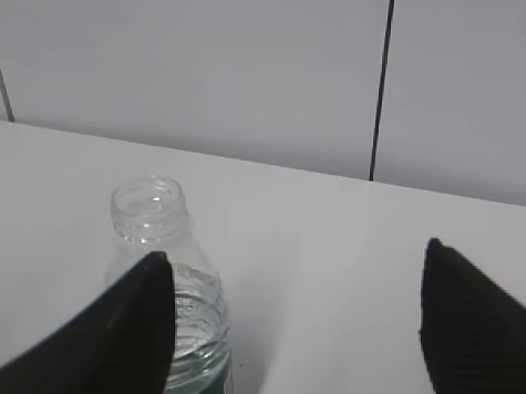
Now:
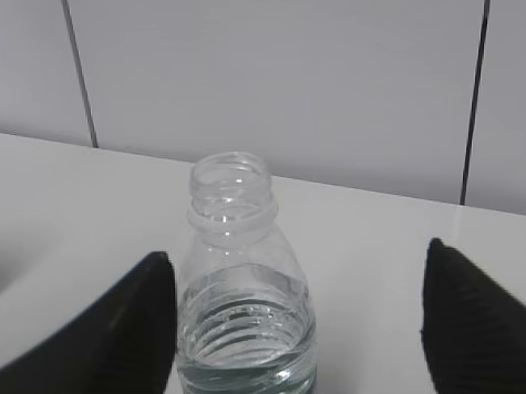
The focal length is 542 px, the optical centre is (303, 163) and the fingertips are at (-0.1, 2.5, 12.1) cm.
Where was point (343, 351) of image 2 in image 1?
[258, 322]
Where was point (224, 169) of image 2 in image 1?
[142, 189]
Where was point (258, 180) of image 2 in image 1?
[175, 203]
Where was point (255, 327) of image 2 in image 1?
[178, 317]
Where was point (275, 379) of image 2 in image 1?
[196, 364]
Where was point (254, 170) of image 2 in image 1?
[170, 192]
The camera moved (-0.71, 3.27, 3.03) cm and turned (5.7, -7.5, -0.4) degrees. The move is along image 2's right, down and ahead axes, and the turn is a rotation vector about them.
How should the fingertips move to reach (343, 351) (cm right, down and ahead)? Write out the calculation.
In image 1: (258, 322)
Lens distortion: small
Without the rotation = (258, 322) rotated by (-5.7, 7.5, 0.4) degrees = (327, 382)
Shift in y = 382 - 351 = 31 px
Pixels from centre = 382 - 163 = 219 px
Depth = (focal length * move down - pixels from centre * move ahead) / shift = (542 * 3.27 - 219 * 3.03) / 31 = (1772.34 - 663.57) / 31 = 1108.77 / 31 = 35.8 cm
Right of the camera = (x - centre x) * depth / focal length = (343 - 303) * 35.8 / 542 = 2.6 cm
Down from the camera = (y - centre y) * depth / focal length = (351 - 163) * 35.8 / 542 = 12.4 cm
From the fingertips = (right, down, depth) - fingertips = (2.6, 12.4, 35.8) - (-0.1, 2.5, 12.1) = (2.7, 9.9, 23.7) cm
Between the fingers? no
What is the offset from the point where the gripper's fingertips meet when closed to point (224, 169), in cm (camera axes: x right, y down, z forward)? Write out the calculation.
In image 1: (142, 189)
Lens distortion: small
Without the rotation = (142, 189) rotated by (-5.7, 7.5, 0.4) degrees = (215, 241)
Shift in y = 241 - 169 = 72 px
Pixels from centre = 241 - 163 = 78 px
Depth = (focal length * move down - pixels from centre * move ahead) / shift = (542 * 3.27 - 78 * 3.03) / 72 = (1772.34 - 236.34) / 72 = 1536 / 72 = 21.3 cm
Right of the camera = (x - centre x) * depth / focal length = (224 - 303) * 21.3 / 542 = -3.1 cm
Down from the camera = (y - centre y) * depth / focal length = (169 - 163) * 21.3 / 542 = 0.2 cm
From the fingertips = (right, down, depth) - fingertips = (-3.1, 0.2, 21.3) - (-0.1, 2.5, 12.1) = (-3.0, -2.3, 9.2) cm
Between the fingers? no
